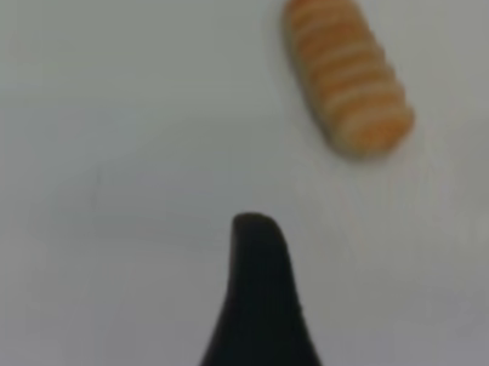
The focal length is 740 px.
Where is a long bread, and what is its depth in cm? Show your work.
Pixel: (348, 69)
Edges: (303, 93), (384, 50)
Apparent size = sqrt((384 - 303)^2 + (93 - 50)^2) = 92 px
Physical size: about 6.5 cm
Distance = focal length * physical size / apparent size = 740 * 6.5 / 92 = 52.3 cm
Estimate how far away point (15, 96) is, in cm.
57.6
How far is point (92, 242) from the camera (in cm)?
50.7
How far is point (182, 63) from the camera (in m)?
0.59
